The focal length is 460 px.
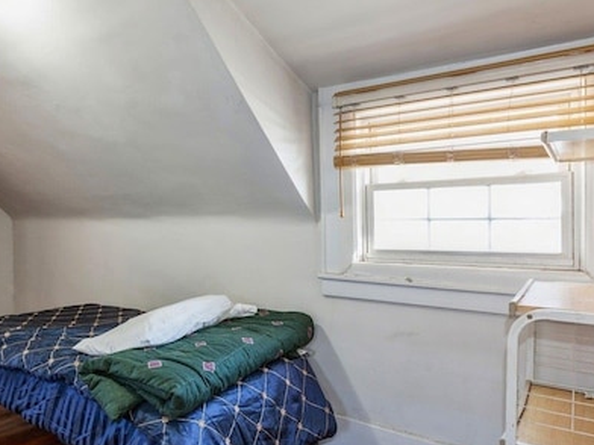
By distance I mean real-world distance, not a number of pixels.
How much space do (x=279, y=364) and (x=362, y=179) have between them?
0.95m

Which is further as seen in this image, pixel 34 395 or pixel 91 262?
pixel 91 262

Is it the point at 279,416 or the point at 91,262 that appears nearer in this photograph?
the point at 279,416

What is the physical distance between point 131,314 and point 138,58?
153cm

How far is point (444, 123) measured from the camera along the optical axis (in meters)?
2.01

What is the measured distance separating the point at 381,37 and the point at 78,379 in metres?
1.77

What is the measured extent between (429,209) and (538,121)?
535mm

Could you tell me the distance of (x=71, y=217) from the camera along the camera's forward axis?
3.30m

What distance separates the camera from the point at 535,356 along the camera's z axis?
186 cm

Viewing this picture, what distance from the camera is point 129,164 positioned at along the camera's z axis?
2471 mm

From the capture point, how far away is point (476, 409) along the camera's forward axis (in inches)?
78.1

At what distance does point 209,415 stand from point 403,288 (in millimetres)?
1026

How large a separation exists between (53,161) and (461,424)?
262 centimetres

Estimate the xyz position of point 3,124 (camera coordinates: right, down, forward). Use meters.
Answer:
(-1.75, -0.58, 2.52)

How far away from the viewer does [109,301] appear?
10.3ft

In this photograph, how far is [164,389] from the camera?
4.60ft

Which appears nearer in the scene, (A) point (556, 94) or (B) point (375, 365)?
(A) point (556, 94)

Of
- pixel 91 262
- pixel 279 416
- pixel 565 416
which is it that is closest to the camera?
pixel 565 416

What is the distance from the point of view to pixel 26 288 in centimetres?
368

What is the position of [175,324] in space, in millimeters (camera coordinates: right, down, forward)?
(-515, 429, 1862)

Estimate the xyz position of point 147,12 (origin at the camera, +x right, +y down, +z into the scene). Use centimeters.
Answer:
(-54, -76, 160)

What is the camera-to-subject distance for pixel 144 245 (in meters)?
2.96

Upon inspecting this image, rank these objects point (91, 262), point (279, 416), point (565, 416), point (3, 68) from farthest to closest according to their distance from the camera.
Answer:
point (91, 262) > point (3, 68) > point (279, 416) > point (565, 416)
